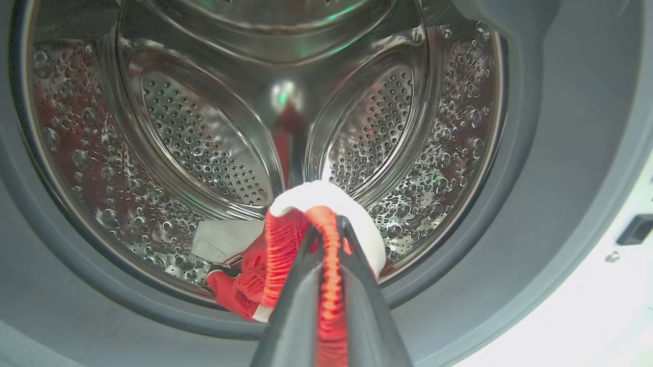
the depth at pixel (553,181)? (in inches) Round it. 5 inches
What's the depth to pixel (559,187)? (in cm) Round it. 12 centimeters
